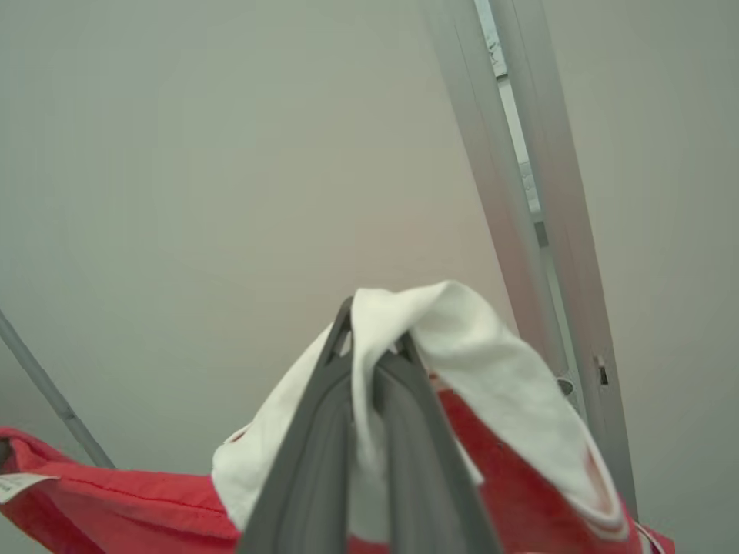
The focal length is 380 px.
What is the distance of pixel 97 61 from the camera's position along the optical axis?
0.375 m

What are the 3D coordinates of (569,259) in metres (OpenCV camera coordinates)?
(0.175, -0.015, 0.339)

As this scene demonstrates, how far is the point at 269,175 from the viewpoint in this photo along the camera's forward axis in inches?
14.18

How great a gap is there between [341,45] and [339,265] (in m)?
0.201

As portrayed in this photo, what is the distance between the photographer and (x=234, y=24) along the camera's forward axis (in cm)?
33.6

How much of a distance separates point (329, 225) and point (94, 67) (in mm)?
304

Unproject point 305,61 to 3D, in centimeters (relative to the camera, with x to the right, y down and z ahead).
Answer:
(-5.6, -18.9, 32.6)

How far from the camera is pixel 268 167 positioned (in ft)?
1.172

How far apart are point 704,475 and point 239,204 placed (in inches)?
20.27

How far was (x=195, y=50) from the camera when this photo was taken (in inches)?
13.57

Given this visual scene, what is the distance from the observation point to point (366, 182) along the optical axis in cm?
35.8

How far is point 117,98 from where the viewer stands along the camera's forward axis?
0.381 m

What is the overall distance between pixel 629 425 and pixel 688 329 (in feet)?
0.337

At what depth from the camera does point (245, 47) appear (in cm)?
33.3

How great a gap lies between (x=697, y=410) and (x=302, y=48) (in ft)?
1.579

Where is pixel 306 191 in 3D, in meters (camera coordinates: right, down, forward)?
(-0.061, -0.081, 0.360)

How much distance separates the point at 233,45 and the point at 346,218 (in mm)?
188

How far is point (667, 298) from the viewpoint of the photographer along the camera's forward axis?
1.105ft
